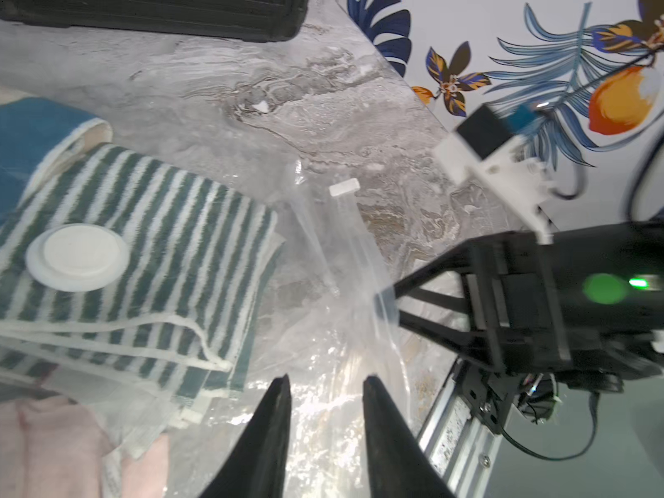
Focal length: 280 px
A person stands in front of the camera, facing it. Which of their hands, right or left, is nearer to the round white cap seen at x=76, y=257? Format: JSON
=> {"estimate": "right"}
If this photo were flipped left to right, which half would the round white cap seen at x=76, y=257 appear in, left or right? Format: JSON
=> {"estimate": "right"}
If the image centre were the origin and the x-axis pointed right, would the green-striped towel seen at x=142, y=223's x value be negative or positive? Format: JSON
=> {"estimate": "negative"}
